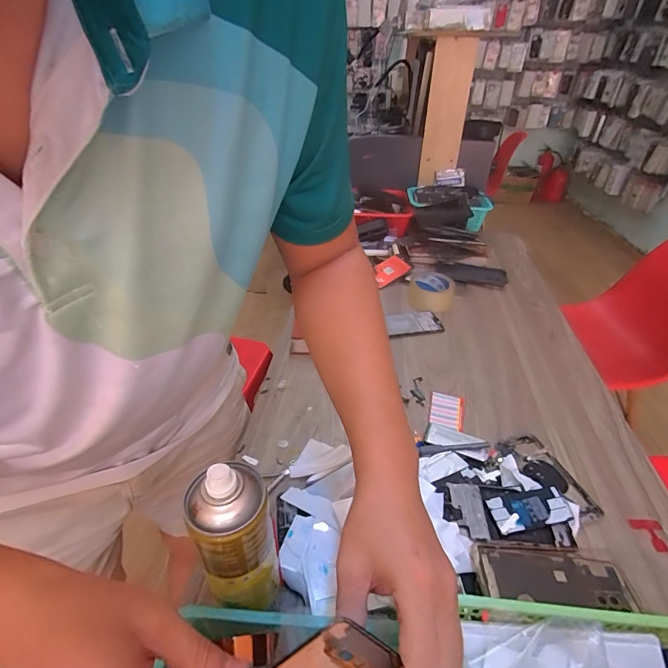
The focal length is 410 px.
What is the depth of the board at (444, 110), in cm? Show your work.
Opposite edges: (452, 34), (431, 183)
Physical span ≈ 41.8 cm
Span in the image = sqrt((452 - 431)^2 + (183 - 34)^2) = 150 px
Depth = focal length * physical span / span in the image = 410 * 41.8 / 150 = 114.3 cm
